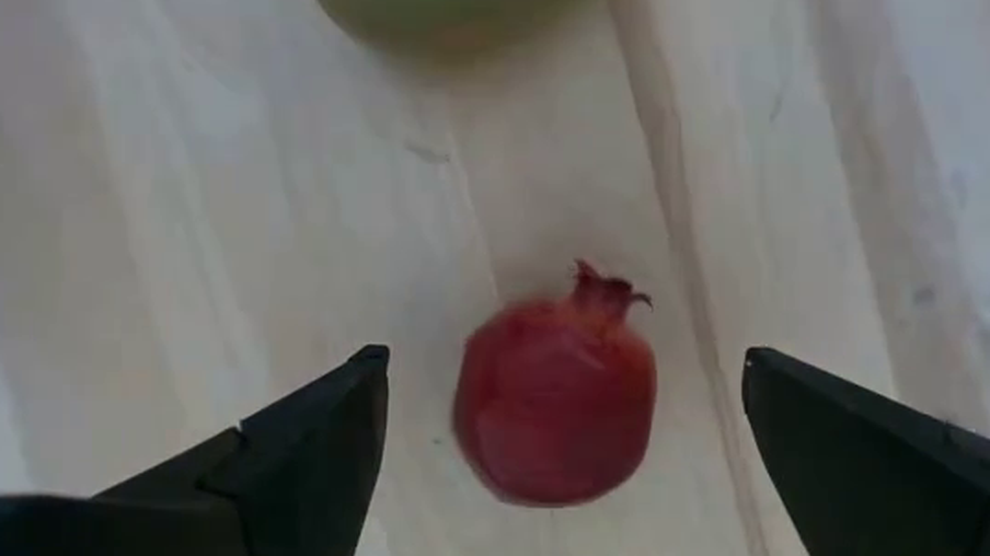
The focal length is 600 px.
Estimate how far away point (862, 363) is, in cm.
15.2
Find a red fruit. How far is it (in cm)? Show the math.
Position in the image: (556, 402)
Edge pixels: (554, 299), (554, 505)
Span in the image = 505 − 299 = 206 px
Real span ≈ 4.3 cm
Distance from the camera = focal length × real span / span in the image = 600 × 4.3 / 206 = 12.5 cm
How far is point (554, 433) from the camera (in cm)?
11.8
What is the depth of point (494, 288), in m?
0.157
